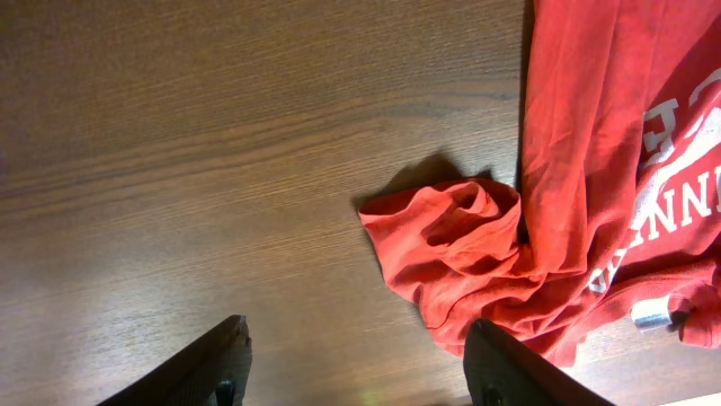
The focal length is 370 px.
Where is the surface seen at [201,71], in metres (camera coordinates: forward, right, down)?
(0.251, -0.108, -0.090)

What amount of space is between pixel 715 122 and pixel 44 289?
0.556 m

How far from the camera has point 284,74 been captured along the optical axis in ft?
0.834

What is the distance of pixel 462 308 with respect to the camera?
0.330 meters

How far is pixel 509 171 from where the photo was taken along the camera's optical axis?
290mm

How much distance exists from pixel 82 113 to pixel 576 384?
31.8 cm

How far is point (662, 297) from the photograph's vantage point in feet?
1.088

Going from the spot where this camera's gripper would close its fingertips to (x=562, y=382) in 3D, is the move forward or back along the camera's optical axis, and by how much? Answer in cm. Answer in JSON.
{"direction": "back", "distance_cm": 3.4}

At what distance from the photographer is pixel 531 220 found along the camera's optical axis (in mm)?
289

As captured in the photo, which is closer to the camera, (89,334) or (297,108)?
(297,108)

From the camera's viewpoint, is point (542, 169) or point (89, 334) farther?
point (89, 334)

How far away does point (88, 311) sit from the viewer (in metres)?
0.320

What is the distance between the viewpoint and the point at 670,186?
0.977ft

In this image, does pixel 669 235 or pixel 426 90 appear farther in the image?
pixel 669 235

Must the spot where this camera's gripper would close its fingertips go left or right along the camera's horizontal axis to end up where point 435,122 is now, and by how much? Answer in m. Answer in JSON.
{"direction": "right", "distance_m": 0.058}

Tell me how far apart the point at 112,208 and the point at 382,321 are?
0.247 meters

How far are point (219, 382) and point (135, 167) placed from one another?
250 millimetres

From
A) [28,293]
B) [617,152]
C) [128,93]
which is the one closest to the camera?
[128,93]

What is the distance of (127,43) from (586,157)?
340 mm

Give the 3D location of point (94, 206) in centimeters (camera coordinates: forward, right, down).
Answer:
(28.4, -20.6, 0.4)

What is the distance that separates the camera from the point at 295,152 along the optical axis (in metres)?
0.275

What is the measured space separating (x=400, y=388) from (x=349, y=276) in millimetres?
148

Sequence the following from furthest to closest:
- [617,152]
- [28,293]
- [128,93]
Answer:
[28,293]
[617,152]
[128,93]

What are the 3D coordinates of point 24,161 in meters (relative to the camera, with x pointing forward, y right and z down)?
(0.269, -0.247, -0.030)

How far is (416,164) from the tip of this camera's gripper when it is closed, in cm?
20.5

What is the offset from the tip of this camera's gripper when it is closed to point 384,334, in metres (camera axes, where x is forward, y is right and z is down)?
(0.251, 0.026, 0.091)

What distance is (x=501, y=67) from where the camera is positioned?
25.9 centimetres
